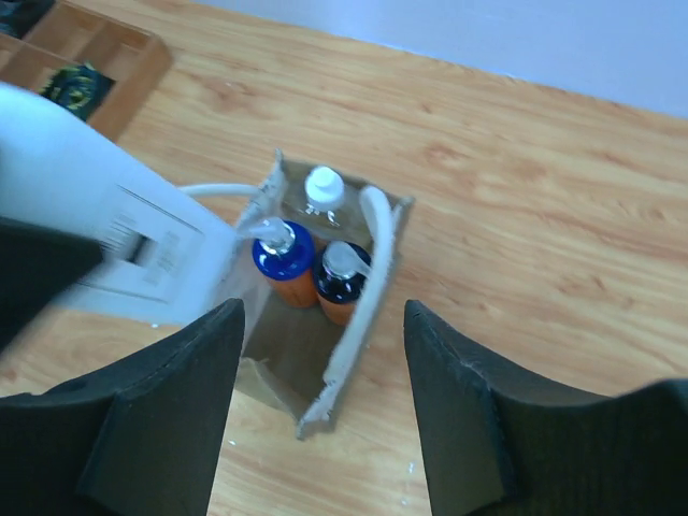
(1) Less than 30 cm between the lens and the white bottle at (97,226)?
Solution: Yes.
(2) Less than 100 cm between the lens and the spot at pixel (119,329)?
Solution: Yes.
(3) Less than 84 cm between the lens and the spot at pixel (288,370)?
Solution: Yes.
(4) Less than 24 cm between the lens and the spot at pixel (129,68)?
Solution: No.
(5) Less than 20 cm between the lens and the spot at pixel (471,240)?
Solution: No.
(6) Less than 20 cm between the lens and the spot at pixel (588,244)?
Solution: No.
